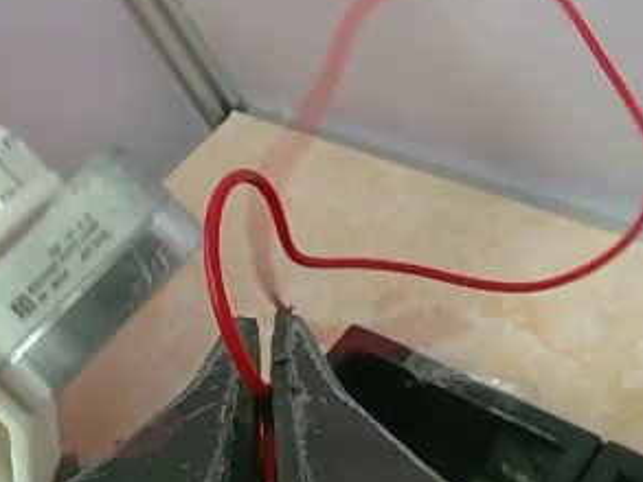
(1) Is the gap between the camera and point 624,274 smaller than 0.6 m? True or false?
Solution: true
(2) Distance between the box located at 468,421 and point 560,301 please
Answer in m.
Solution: 0.121 m
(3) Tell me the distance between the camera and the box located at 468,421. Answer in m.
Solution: 0.337 m
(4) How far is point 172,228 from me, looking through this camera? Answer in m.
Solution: 0.149 m
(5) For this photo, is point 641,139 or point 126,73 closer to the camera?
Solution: point 641,139
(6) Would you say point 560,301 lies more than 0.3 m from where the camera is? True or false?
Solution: true
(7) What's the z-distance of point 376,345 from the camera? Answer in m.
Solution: 0.354 m
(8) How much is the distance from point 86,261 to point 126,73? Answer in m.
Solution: 0.569 m
